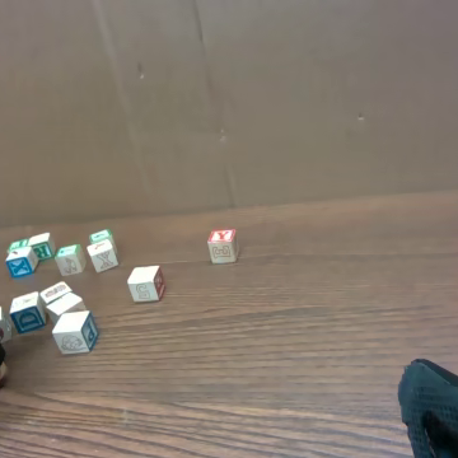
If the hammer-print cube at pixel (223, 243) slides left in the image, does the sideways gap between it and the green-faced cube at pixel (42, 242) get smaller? Yes
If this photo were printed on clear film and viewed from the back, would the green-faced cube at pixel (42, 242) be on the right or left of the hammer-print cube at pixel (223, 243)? Right
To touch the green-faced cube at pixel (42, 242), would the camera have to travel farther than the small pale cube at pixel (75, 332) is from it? Yes
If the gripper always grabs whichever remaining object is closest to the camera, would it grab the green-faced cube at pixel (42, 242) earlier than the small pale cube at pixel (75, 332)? No
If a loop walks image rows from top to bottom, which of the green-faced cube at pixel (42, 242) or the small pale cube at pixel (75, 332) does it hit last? The small pale cube
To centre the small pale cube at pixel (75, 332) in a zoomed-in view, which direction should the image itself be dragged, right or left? Right
